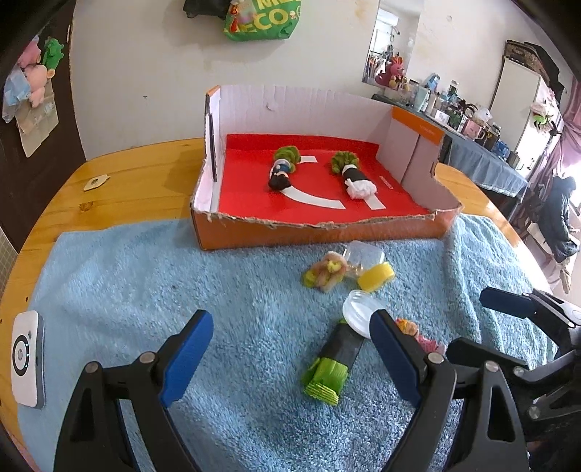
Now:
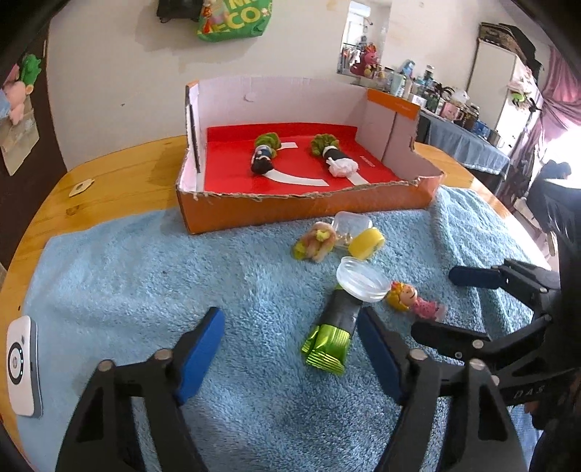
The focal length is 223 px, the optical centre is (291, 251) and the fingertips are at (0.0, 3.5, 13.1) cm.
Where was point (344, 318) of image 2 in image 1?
[345, 352]
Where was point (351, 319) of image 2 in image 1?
[351, 353]
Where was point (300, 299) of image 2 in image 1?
[304, 329]
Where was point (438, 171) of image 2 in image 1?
[456, 202]
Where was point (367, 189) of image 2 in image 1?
[383, 222]
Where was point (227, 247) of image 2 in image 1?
[237, 268]
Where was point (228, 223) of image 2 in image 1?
[241, 242]
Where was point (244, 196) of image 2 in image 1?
[258, 222]
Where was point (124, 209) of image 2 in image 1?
[138, 213]
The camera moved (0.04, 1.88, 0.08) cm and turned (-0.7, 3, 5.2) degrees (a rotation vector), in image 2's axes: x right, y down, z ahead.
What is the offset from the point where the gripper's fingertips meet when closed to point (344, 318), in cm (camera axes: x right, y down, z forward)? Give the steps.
In image 1: (345, 352)
Lens distortion: too large to triangulate
Estimated depth ≈ 12.9 cm
Right of the camera ≈ 3.3 cm
Down from the camera ≈ 4.1 cm
From the fingertips = (right, down, depth) - fingertips = (3.3, 4.1, 12.9) - (0.0, 3.5, 13.1) = (3.3, 0.6, -0.2) cm
Would the fingertips close on that exact spot? maybe
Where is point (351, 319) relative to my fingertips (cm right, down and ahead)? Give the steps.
In image 1: (351, 353)
Lens distortion: too large to triangulate
Estimated depth ≈ 13.1 cm
Right of the camera ≈ 3.7 cm
Down from the camera ≈ 4.2 cm
From the fingertips = (right, down, depth) - fingertips = (3.7, 4.2, 13.1) - (0.0, 3.5, 13.1) = (3.7, 0.7, 0.0) cm
Would the fingertips close on that exact spot? maybe
